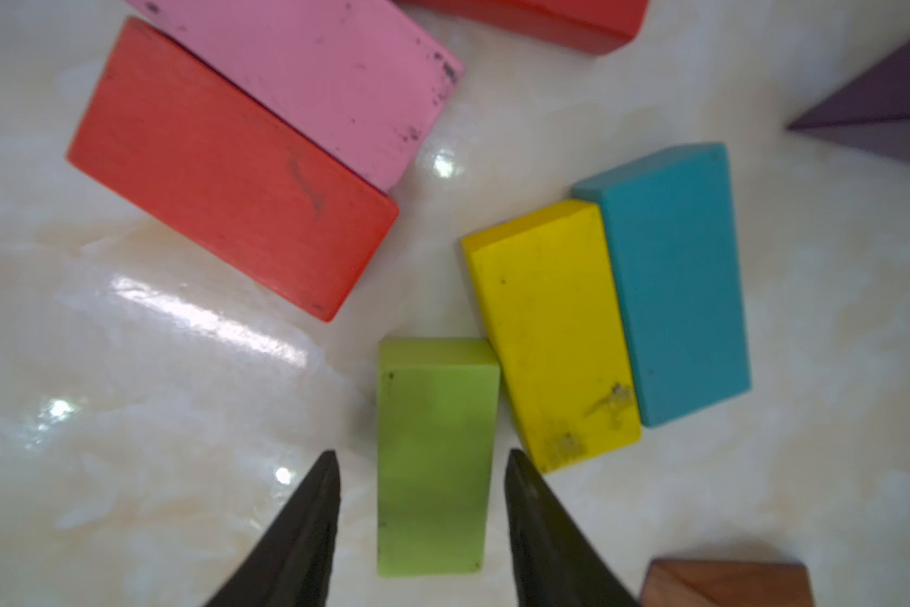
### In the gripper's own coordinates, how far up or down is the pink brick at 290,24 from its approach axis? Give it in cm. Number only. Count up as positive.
9.5

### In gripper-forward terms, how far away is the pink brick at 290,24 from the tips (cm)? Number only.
1.4

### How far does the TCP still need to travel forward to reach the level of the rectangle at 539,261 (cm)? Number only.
1.1

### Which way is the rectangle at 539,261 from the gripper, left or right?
right

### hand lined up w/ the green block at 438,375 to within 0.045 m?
yes

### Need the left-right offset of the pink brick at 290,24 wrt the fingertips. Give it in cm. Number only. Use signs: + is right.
-2.4

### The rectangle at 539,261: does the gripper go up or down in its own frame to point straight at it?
up

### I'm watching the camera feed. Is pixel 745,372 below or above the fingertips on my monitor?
above

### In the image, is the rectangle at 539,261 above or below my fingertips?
above

